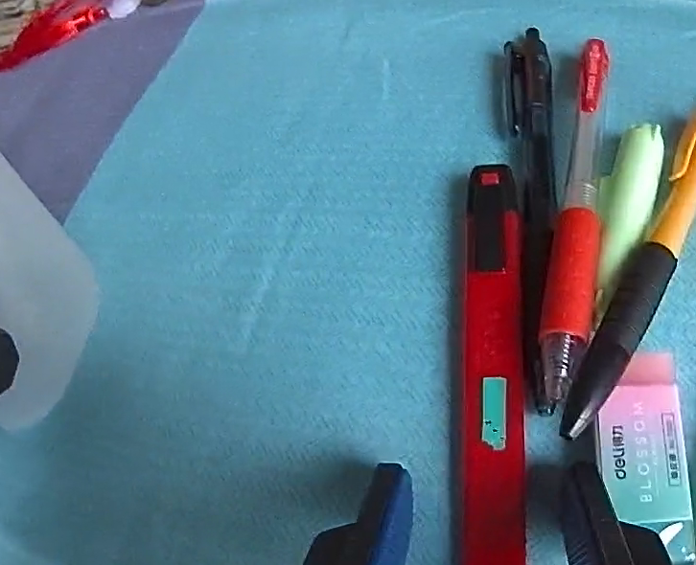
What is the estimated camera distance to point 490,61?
0.640 feet

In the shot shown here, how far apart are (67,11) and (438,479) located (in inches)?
14.65

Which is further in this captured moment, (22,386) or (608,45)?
(608,45)

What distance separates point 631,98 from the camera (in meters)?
0.171

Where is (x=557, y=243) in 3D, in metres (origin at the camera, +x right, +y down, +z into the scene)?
(0.049, -0.010, 0.133)

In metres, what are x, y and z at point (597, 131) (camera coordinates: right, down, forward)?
(0.070, -0.045, 0.156)

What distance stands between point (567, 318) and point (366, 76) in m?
0.127

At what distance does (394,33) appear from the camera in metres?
0.217

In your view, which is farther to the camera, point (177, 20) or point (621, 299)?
point (177, 20)

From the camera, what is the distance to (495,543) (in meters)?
0.110

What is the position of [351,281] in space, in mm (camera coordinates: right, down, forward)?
(1, 0, 161)

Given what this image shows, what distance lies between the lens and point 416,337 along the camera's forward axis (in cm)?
14.7

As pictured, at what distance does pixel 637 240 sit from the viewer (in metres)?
0.132

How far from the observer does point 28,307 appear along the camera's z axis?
6.00 inches

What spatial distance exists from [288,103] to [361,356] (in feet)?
0.349

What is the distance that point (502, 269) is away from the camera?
0.139m

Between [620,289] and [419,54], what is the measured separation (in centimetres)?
12.7

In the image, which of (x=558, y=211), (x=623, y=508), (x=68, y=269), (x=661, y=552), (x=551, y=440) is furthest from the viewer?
(x=68, y=269)

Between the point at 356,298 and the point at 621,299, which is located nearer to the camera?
the point at 621,299

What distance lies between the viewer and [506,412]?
12.2cm

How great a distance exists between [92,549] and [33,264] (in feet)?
0.259

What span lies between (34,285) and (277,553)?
100 mm

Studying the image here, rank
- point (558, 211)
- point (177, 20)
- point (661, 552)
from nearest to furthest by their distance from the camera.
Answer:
point (661, 552), point (558, 211), point (177, 20)
